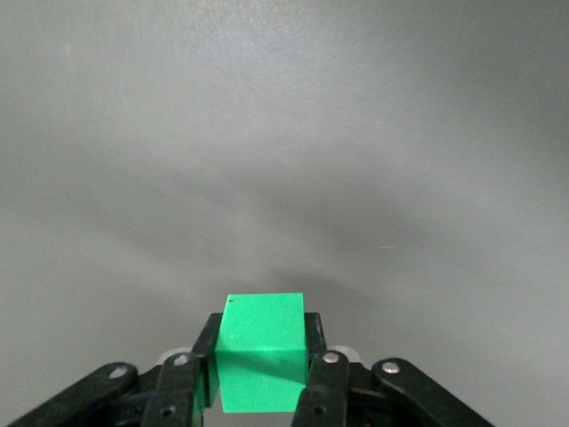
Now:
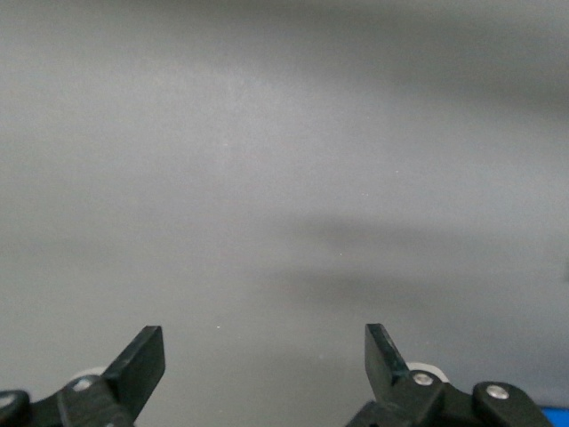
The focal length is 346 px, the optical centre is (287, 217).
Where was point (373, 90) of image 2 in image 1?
[419, 63]
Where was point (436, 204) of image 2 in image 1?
[429, 327]
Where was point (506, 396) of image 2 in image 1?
on the gripper
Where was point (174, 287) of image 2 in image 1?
out of view
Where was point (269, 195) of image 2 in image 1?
[128, 185]
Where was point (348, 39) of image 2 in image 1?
out of view
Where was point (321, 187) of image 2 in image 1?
[233, 212]
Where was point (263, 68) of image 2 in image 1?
out of view
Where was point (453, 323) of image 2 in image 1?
out of view
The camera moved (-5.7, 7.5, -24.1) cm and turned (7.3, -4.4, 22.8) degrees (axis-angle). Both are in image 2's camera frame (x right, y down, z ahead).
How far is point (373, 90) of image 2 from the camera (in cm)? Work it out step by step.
Same point in image 1: (419, 63)
Lens distortion: small
With the camera's turn undone = (419, 63) rotated by (-7.3, 4.4, -22.8) degrees = (381, 67)
Disparity in y = 67 - 90 = -23 px
Pixels from centre = 67 - 217 = -150 px
Depth = (focal length · move down - pixels from centre · move ahead) / disparity = (346 · 7.5 - (-150) · (-24.1)) / (-23) = (2595 - 3615) / (-23) = -1020 / (-23) = 44.3 cm
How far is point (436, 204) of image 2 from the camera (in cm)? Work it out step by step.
Same point in image 1: (429, 327)
Lens distortion: small
With the camera's turn undone = (429, 327) rotated by (-7.3, 4.4, -22.8) degrees = (511, 306)
Disparity in y = 306 - 204 = 102 px
Pixels from centre = 306 - 217 = 89 px
Depth = (focal length · move down - pixels from centre · move ahead) / disparity = (346 · 7.5 - 89 · (-24.1)) / 102 = (2595 - (-2144.9)) / 102 = 4739.9 / 102 = 46.5 cm
